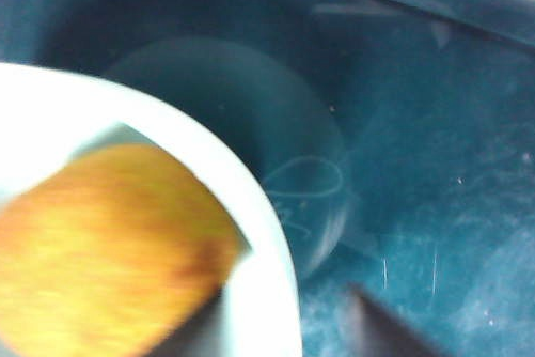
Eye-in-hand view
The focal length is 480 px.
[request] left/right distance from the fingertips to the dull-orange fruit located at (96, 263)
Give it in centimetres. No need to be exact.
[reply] left by 4 centimetres
